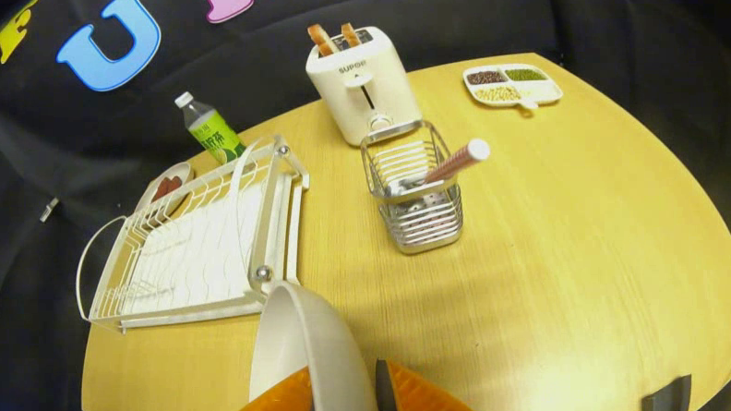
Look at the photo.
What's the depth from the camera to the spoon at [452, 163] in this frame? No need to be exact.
~18cm

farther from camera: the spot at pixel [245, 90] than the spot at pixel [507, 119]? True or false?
True

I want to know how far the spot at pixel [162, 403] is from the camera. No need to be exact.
~25cm

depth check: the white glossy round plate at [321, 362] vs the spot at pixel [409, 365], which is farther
The spot at pixel [409, 365]

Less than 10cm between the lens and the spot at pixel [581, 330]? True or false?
False

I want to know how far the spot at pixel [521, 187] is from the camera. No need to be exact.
~29cm

